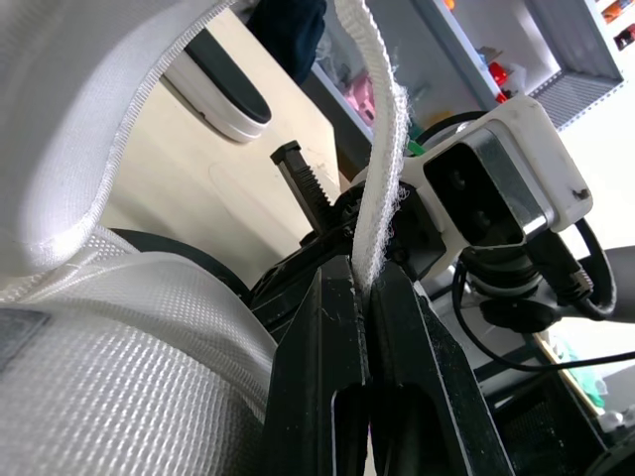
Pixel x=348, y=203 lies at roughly 0.179 meters from the camera.
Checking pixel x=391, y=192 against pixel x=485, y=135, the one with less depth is pixel x=391, y=192.
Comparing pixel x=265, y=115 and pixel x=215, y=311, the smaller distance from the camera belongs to pixel x=215, y=311.
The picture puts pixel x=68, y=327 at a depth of 0.064 meters.
